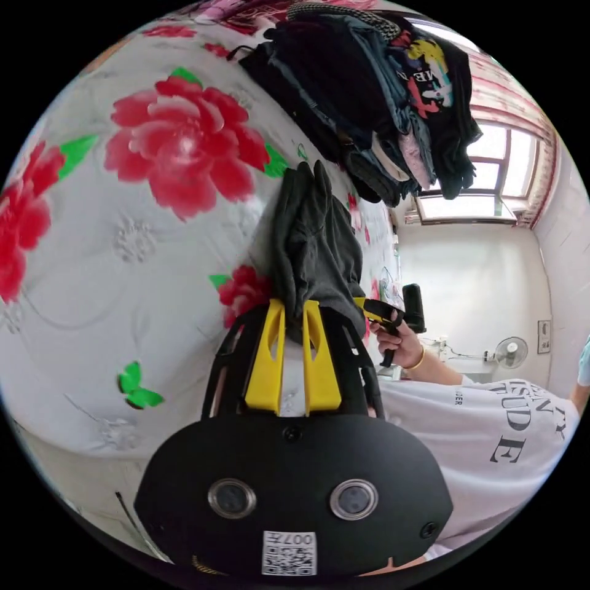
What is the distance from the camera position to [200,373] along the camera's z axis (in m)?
0.130

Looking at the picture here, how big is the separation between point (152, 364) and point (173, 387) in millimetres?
26

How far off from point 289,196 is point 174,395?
27.5cm

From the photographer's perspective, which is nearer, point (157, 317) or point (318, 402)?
point (318, 402)

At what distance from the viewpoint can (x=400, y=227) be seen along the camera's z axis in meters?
2.357

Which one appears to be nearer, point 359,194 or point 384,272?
point 359,194

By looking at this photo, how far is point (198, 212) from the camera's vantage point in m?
0.136

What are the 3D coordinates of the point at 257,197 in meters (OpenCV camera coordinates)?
(-0.049, -0.130, 0.194)

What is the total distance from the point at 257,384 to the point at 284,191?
0.849ft

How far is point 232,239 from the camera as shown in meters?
0.169

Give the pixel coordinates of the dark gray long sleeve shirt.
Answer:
(313, 246)

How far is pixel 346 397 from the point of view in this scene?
0.204ft

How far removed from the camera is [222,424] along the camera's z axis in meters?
0.047

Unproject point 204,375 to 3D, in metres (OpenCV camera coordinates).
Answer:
(-0.082, 0.068, 0.133)

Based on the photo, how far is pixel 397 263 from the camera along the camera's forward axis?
2267 mm

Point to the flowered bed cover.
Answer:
[122, 246]

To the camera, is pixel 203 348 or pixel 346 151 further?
pixel 346 151

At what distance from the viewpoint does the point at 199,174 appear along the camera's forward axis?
0.129m

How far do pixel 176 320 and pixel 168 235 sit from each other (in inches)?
2.80

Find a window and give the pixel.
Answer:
[486, 185]
